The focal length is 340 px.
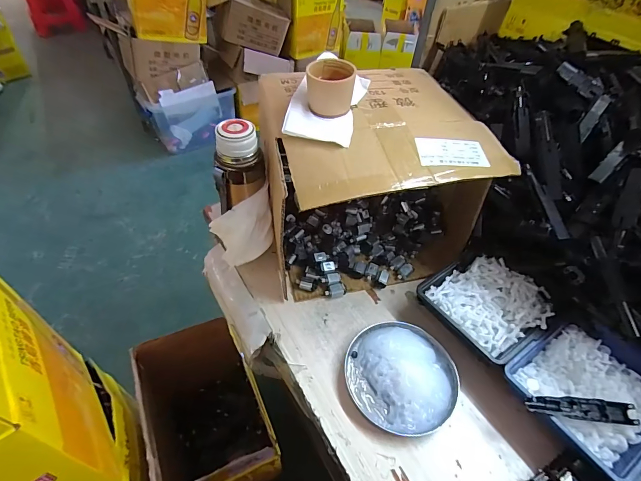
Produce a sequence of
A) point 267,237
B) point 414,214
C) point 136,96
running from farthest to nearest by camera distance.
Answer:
point 136,96, point 414,214, point 267,237

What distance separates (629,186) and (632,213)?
0.120 feet

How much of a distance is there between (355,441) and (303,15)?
1.933m

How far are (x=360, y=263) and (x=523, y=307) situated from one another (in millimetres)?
241

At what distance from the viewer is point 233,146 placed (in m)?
0.448

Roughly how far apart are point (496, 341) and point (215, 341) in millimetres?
812

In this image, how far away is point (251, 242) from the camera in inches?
20.37

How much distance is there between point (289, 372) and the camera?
0.463 meters

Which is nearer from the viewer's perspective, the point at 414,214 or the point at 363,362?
the point at 363,362

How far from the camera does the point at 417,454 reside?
40.3cm

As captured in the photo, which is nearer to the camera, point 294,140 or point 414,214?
point 294,140

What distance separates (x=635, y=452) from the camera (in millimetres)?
364

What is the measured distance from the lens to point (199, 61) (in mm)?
1667

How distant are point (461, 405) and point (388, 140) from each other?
0.354 m

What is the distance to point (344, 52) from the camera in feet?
7.389

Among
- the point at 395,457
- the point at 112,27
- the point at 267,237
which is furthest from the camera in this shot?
the point at 112,27

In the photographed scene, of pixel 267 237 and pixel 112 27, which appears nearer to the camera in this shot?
pixel 267 237

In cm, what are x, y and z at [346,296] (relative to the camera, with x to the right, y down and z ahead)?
(4.1, 8.8, 54.0)

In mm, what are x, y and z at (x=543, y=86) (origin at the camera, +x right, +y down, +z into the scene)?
(348, -241, 536)

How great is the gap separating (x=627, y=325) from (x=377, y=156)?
0.341 meters

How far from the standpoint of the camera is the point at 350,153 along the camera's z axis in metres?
0.428

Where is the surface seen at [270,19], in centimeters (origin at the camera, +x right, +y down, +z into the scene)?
(-24.5, -107.5, 167.1)

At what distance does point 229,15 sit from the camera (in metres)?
1.620
